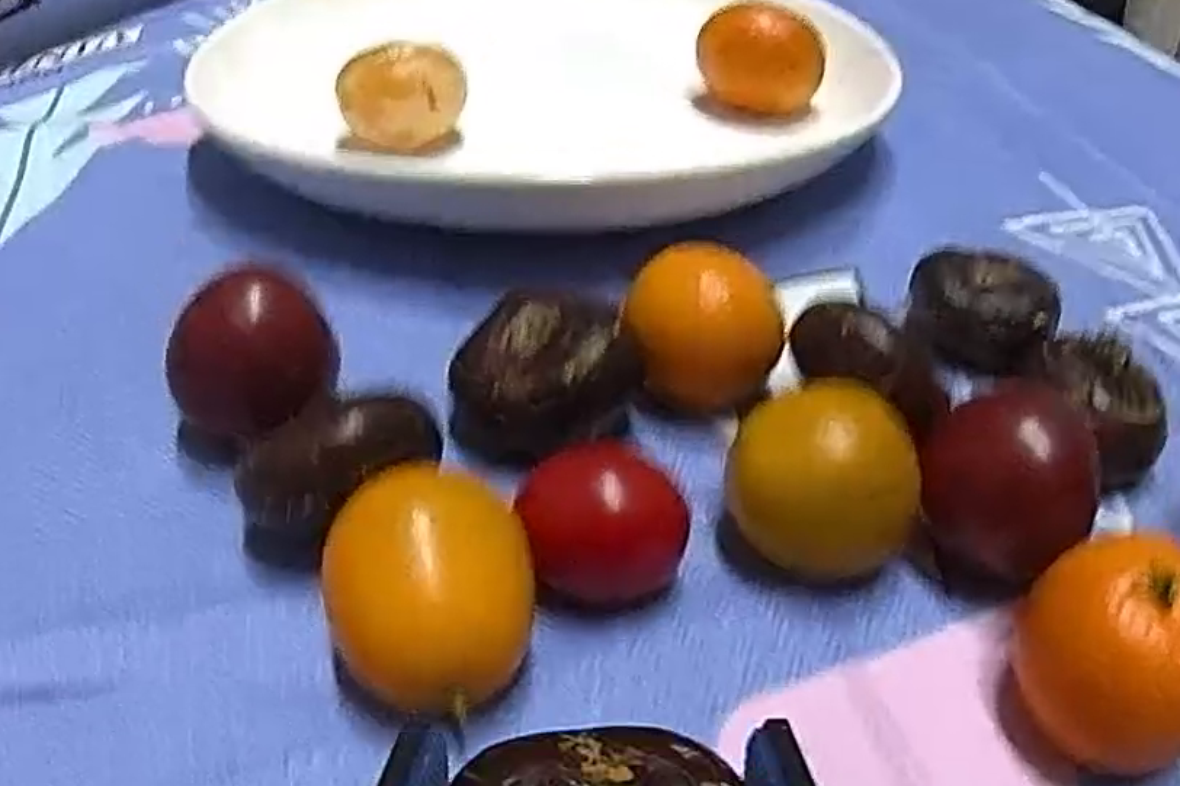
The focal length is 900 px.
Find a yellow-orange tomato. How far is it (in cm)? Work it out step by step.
Position in the image: (423, 557)
Edge pixels: (321, 589), (534, 589)
Size in the image = 534 − 321 = 213 px
Real size ≈ 3.4 cm
Distance from the camera = focal length × real size / size in the image = 900 × 3.4 / 213 = 14.4 cm
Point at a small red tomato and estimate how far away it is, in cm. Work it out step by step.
Position in the image: (608, 523)
Edge pixels: (582, 445), (631, 602)
Size in the image = √((631 − 582)² + (602 − 445)²) = 164 px
Real size ≈ 2.9 cm
Distance from the camera = focal length × real size / size in the image = 900 × 2.9 / 164 = 15.9 cm
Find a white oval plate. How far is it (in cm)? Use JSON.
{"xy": [584, 124], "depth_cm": 28.7}
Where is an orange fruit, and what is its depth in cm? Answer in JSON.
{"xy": [1125, 655], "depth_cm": 12.7}
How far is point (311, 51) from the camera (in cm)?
31.4
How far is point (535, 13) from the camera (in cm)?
36.0
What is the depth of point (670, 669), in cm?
15.8
